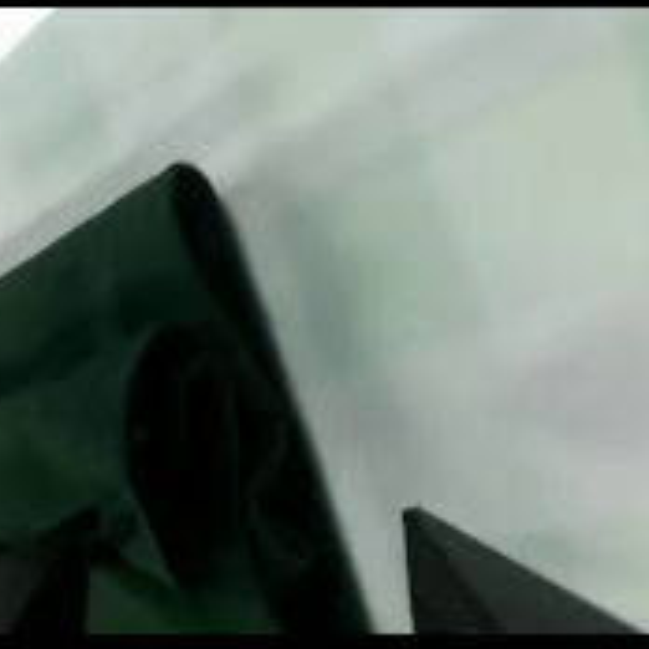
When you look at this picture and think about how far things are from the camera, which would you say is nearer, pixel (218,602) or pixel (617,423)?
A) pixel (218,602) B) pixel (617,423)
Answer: B)
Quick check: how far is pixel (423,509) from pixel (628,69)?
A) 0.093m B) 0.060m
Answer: A)
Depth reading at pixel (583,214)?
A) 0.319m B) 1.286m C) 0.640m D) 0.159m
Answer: D)
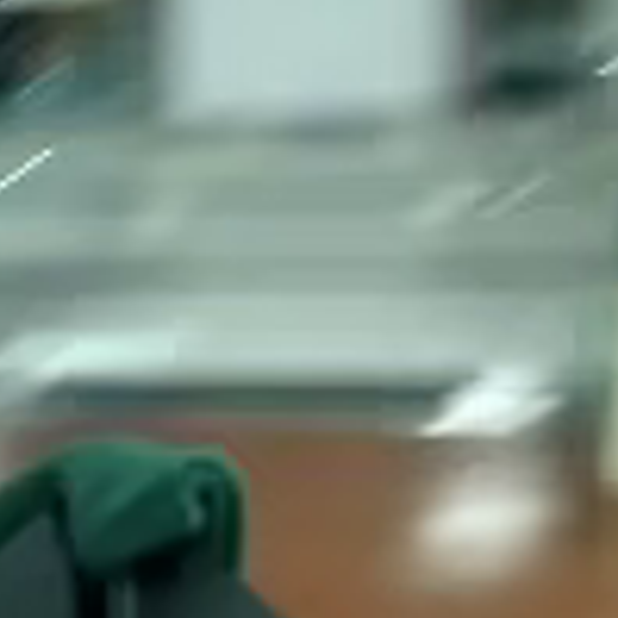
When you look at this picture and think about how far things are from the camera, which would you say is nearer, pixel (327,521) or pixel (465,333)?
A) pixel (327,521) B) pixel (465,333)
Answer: A)
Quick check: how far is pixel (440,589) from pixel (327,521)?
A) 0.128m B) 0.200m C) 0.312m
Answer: A)
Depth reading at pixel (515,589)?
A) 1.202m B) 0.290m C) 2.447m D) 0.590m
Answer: A)
